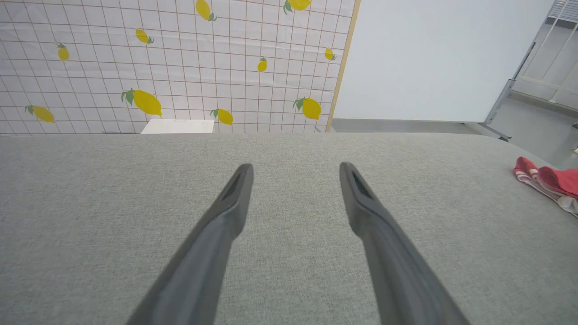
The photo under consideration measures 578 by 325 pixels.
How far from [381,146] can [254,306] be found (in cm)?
30.2

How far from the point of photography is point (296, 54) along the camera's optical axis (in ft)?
2.450

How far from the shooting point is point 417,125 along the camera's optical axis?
127.3cm

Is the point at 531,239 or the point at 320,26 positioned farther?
the point at 320,26

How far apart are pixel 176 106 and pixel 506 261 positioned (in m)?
0.862

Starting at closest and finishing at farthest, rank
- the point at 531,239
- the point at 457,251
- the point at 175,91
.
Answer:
the point at 457,251
the point at 531,239
the point at 175,91

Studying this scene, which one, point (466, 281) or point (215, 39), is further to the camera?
point (215, 39)

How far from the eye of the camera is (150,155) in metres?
0.270

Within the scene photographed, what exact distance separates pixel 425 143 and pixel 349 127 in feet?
2.552

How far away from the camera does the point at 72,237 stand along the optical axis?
16.5 cm

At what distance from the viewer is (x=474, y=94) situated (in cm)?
122.1

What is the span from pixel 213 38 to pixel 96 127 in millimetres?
512

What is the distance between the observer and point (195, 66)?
0.699 metres

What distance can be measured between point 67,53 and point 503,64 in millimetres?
1905

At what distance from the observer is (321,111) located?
0.892 m

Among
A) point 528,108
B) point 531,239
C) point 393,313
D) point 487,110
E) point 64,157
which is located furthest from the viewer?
point 528,108

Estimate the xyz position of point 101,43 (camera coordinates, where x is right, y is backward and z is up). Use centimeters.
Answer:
(-53.8, -60.5, 32.1)

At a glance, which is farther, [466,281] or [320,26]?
[320,26]

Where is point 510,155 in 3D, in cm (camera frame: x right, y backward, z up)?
(43.3, -41.0, -0.2)

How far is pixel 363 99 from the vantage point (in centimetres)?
107.5

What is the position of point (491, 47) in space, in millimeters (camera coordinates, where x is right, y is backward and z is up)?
(1034, -1064, 545)

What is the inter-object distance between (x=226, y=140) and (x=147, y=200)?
0.140 m

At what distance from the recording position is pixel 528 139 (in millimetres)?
1446
